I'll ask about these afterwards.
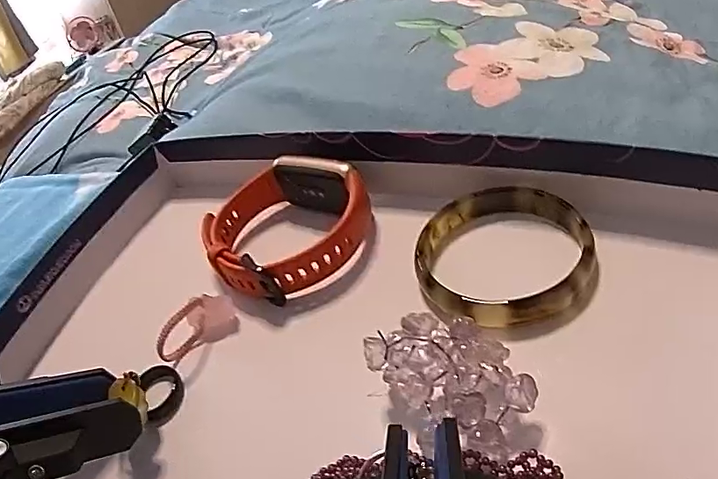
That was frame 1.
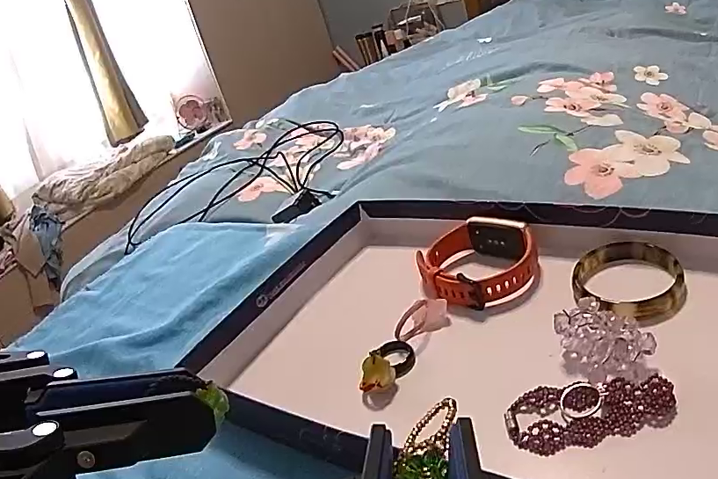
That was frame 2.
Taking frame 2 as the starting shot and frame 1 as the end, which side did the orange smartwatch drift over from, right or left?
right
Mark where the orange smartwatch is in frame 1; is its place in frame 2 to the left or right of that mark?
right
